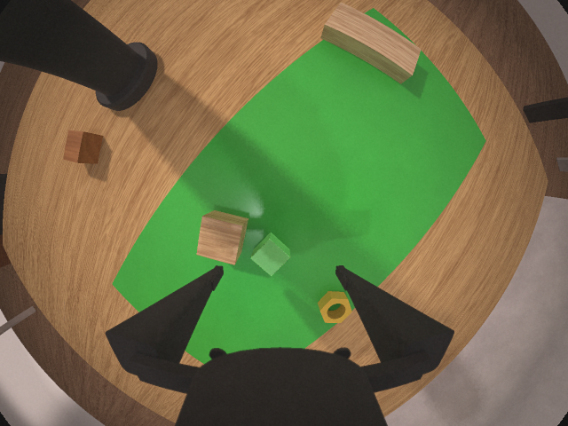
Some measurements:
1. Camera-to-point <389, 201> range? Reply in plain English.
Around 21.2cm.
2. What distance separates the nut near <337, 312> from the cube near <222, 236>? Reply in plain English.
It comes to 15.3cm.
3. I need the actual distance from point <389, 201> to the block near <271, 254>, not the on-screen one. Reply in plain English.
13.5cm
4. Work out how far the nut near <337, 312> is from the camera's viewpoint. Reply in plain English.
Looks like 22.1cm.
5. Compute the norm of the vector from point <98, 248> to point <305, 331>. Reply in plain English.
The distance is about 29.6cm.
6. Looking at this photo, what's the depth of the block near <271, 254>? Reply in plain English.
It's roughly 19.0cm from the lens.
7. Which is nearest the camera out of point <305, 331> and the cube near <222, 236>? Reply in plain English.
The cube near <222, 236> is closest.
